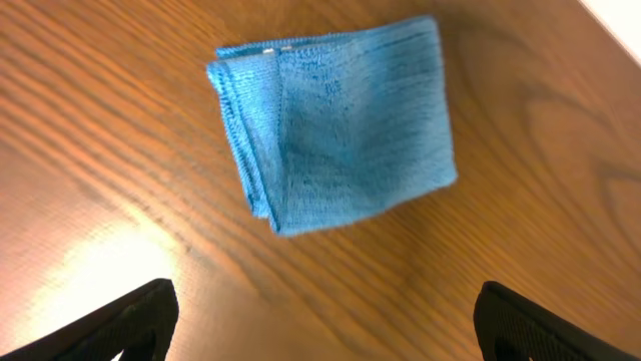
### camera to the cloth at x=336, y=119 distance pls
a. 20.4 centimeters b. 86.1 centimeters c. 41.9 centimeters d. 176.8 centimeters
a

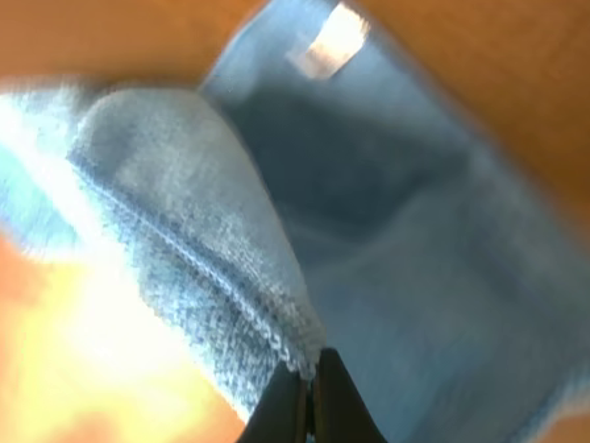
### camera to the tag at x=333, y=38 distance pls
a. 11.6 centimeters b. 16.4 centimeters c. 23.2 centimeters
c

